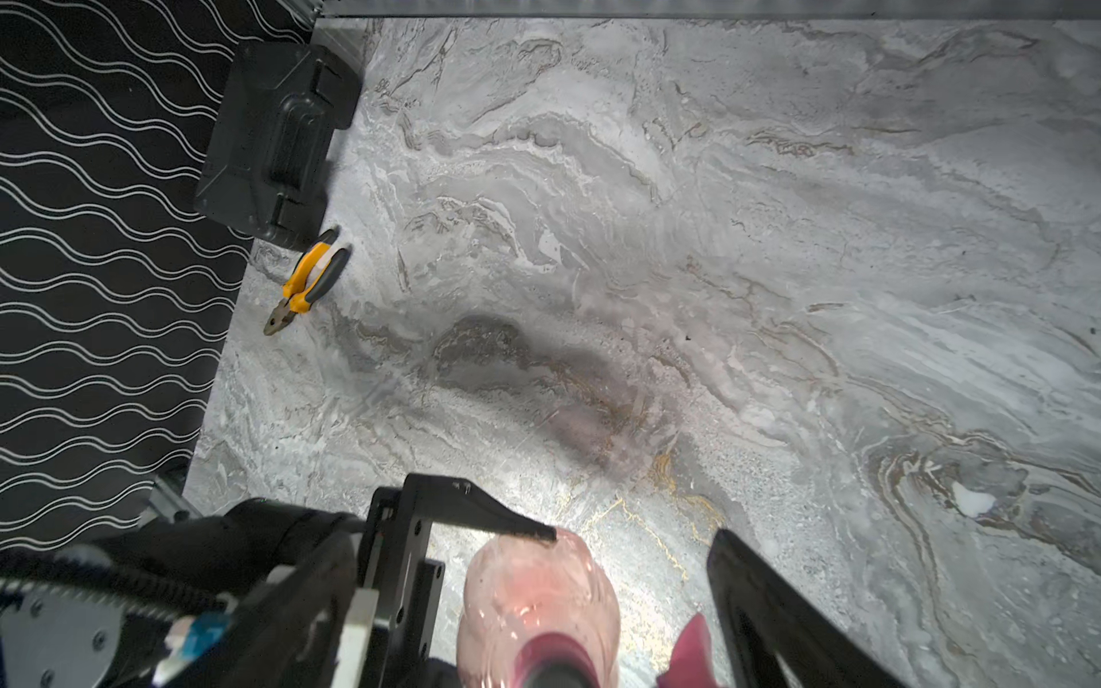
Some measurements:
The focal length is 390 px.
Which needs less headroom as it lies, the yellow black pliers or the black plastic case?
The yellow black pliers
